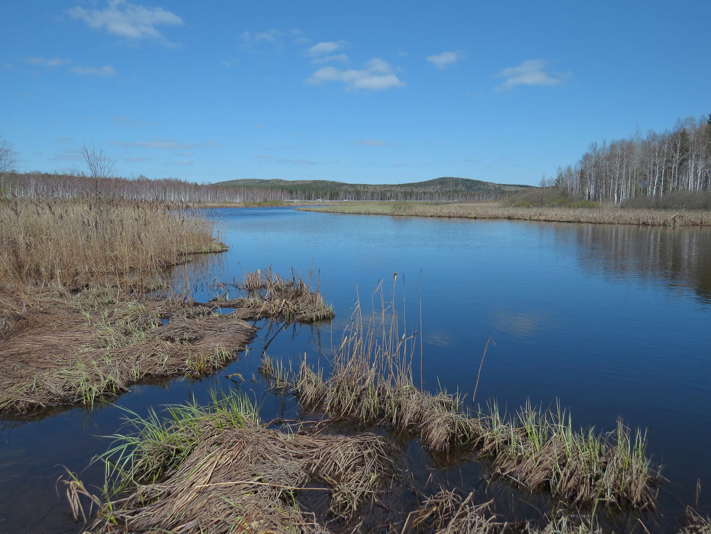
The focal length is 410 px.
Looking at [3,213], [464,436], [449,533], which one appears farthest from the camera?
[3,213]

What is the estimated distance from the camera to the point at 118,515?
2.67m

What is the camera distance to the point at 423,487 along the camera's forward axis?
329 cm

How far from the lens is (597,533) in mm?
2594

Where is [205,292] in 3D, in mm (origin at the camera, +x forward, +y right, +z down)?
(10102, -3716, 626)

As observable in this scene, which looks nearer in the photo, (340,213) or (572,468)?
(572,468)

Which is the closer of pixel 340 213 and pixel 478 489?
pixel 478 489

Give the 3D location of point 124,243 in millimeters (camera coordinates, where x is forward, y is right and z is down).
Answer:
(11305, -6408, -645)

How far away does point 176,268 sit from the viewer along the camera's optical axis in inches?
520

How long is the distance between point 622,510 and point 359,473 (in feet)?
6.44

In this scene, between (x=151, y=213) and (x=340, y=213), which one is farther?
(x=340, y=213)

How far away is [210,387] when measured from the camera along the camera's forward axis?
204 inches

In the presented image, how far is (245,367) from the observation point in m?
5.81

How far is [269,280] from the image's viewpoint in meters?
9.34

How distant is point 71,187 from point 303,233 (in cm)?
4375

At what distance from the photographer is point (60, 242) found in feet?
33.5

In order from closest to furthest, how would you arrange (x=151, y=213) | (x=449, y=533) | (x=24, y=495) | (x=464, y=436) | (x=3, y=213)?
1. (x=449, y=533)
2. (x=24, y=495)
3. (x=464, y=436)
4. (x=3, y=213)
5. (x=151, y=213)

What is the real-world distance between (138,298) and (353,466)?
7064 mm

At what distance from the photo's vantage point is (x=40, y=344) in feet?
18.3

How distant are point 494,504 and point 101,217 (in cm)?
1252

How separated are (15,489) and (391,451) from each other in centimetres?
303

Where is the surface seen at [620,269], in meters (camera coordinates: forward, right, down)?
(13.05, 8.48, 0.06)

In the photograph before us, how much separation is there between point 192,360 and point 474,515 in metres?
4.26
